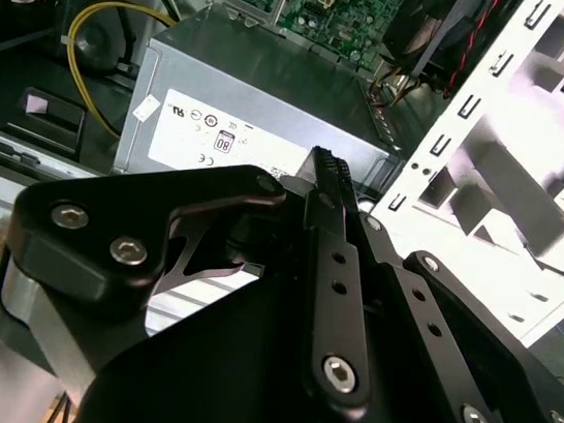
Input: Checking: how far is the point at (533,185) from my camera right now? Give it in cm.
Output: Somewhere near 30.4 cm.
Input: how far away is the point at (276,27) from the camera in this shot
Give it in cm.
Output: That's 31.5 cm.
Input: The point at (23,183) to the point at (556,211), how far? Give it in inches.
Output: Somewhere around 13.0 in.
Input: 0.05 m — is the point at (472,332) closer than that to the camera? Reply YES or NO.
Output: NO
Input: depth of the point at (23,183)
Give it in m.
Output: I'd say 0.223 m.
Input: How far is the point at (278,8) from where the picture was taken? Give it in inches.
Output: 11.4 in from the camera.
